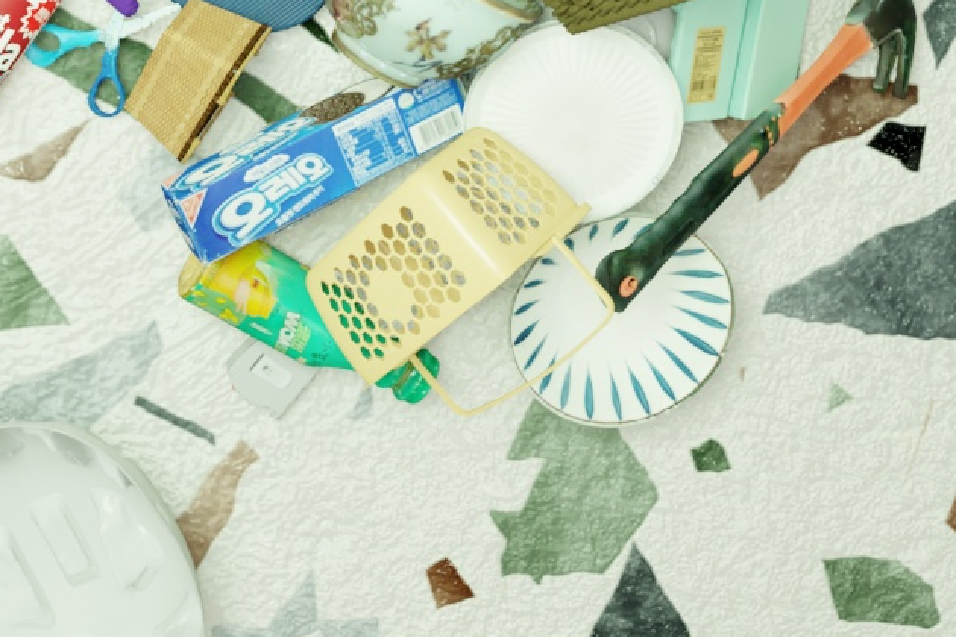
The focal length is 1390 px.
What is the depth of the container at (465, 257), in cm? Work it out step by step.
Endpoints: (360, 377), (570, 195)
Actual size ~ 19.8 cm
Size in the image = sqrt((570 - 360)**2 + (377 - 195)**2) = 278 px
Depth = focal length * actual size / size in the image = 1390 * 19.8 / 278 = 99.0 cm
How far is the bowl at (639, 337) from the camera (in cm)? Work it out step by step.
Endpoints: (510, 315), (734, 315)
Actual size ~ 17.4 cm
Size in the image = 734 - 510 = 224 px
Depth = focal length * actual size / size in the image = 1390 * 17.4 / 224 = 108.0 cm
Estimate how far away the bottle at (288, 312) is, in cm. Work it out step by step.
Endpoints: (190, 257), (429, 391)
Actual size ~ 21.0 cm
Size in the image = sqrt((429 - 190)**2 + (391 - 257)**2) = 274 px
Depth = focal length * actual size / size in the image = 1390 * 21.0 / 274 = 106.5 cm
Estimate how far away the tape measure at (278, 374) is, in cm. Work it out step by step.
Endpoints: (230, 356), (299, 395)
Actual size ~ 6.3 cm
Size in the image = sqrt((299 - 230)**2 + (395 - 356)**2) = 79 px
Depth = focal length * actual size / size in the image = 1390 * 6.3 / 79 = 110.8 cm
